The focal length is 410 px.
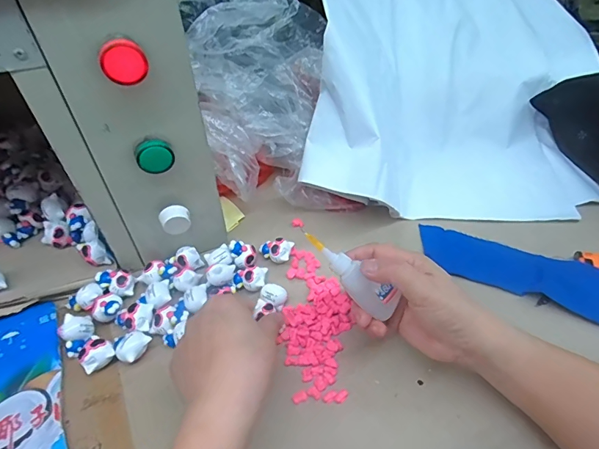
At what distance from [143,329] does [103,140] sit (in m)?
0.164

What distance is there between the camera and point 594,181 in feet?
1.715

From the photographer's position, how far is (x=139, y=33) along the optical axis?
11.02 inches

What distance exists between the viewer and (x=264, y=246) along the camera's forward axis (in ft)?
1.447

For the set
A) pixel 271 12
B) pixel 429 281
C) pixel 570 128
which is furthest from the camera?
pixel 570 128

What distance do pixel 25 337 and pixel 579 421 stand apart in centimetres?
46.1

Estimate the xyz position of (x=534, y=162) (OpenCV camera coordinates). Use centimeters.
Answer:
(33.2, -8.7, 54.9)

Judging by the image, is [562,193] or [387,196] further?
[562,193]

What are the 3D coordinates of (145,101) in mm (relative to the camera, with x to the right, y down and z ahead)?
(-111, -90, 312)

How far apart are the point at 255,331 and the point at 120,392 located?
0.139 meters

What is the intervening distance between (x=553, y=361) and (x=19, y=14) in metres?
0.423

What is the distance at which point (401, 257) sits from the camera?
336mm

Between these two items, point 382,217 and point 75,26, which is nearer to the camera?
point 75,26

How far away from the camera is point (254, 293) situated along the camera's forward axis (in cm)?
41.0

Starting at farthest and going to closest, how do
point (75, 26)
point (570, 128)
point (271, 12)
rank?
point (570, 128), point (271, 12), point (75, 26)

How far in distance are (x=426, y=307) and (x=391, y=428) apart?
0.363 feet

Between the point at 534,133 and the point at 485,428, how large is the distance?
1.442 ft

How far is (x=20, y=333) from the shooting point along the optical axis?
389 millimetres

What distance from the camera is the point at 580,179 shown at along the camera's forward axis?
52.8 cm

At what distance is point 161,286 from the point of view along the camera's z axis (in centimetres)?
40.2

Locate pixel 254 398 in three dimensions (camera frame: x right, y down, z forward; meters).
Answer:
(-0.027, 0.108, 0.259)

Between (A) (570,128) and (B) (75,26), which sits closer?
(B) (75,26)

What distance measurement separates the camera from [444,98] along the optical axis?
54.8 centimetres
